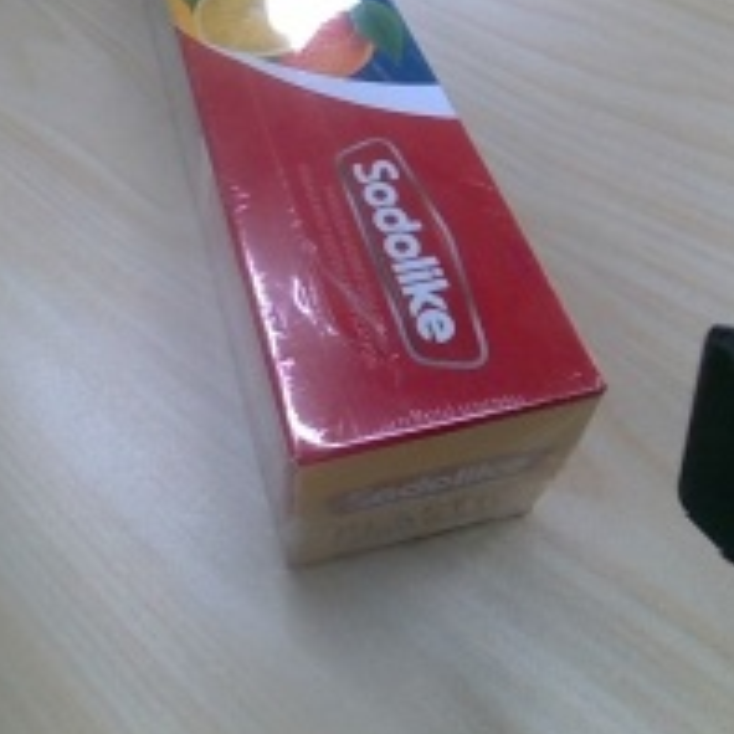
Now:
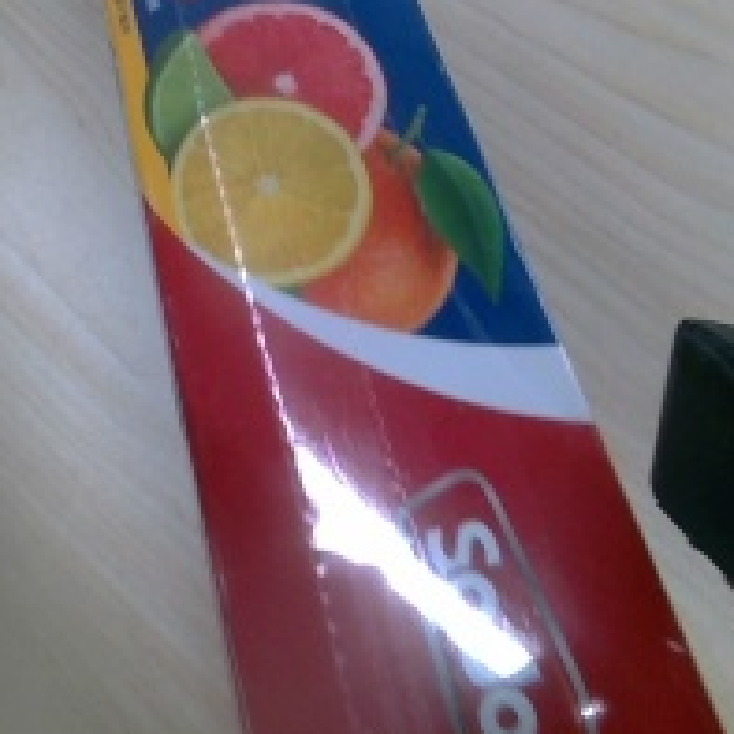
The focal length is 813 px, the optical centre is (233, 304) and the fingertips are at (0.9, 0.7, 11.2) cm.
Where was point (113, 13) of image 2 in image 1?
out of view
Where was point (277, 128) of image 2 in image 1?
out of view
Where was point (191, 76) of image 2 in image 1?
out of view
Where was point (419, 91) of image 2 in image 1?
out of view
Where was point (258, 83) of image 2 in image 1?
out of view
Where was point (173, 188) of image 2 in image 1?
[195, 18]
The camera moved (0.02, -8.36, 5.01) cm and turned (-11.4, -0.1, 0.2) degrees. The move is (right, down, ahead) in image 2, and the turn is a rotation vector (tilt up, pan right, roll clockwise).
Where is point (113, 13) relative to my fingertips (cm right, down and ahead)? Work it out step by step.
In image 1: out of view, so can't triangulate
Estimated depth ≈ 13.5 cm
Right of the camera = (x - centre x) × depth / focal length = (113 - 233) × 13.5 / 813 = -2.0 cm
Down from the camera = (y - centre y) × depth / focal length = (13 - 304) × 13.5 / 813 = -4.8 cm
Offset = (right, down, depth) - fingertips = (-2.0, -4.8, 13.5) - (0.9, 0.7, 11.2) = (-2.9, -5.5, 2.3) cm
Would closing now pinch that exact spot? no
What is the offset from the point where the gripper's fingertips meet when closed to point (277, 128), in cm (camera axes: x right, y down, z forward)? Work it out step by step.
In image 1: out of view, so can't triangulate
Estimated depth ≈ 12.1 cm
Right of the camera = (x - centre x) × depth / focal length = (277 - 233) × 12.1 / 813 = 0.7 cm
Down from the camera = (y - centre y) × depth / focal length = (128 - 304) × 12.1 / 813 = -2.6 cm
Offset = (right, down, depth) - fingertips = (0.7, -2.6, 12.1) - (0.9, 0.7, 11.2) = (-0.2, -3.3, 0.9) cm
Would closing now pinch that exact spot? no
